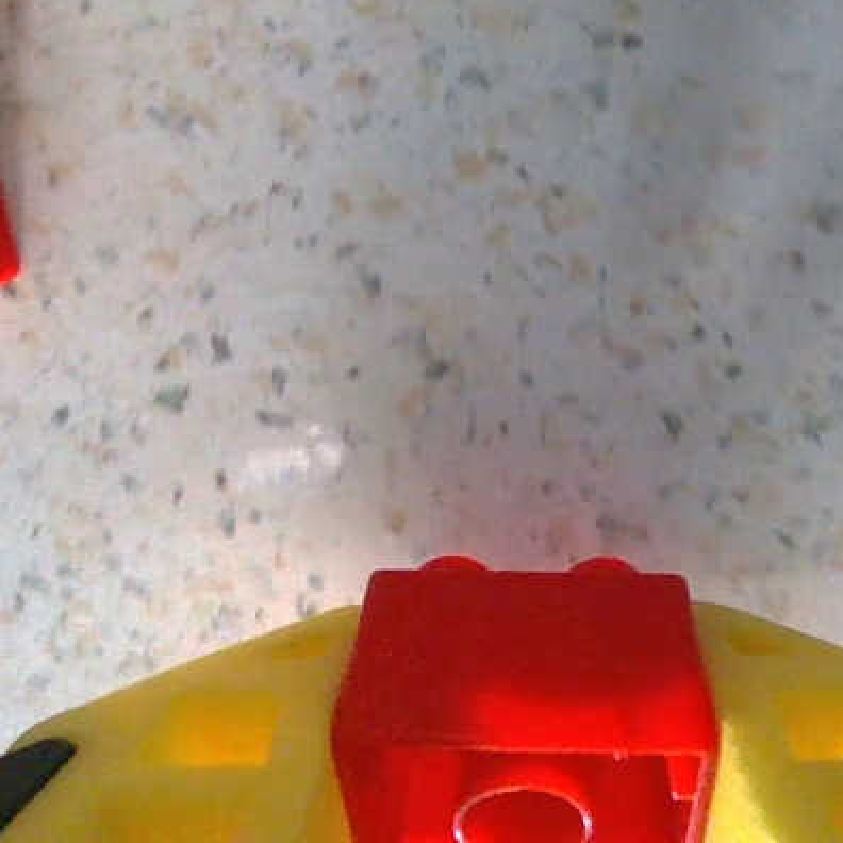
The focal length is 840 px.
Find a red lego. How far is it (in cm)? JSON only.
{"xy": [541, 714], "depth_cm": 7.0}
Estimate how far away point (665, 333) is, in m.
0.086
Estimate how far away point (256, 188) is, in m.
0.083
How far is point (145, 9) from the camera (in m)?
0.076
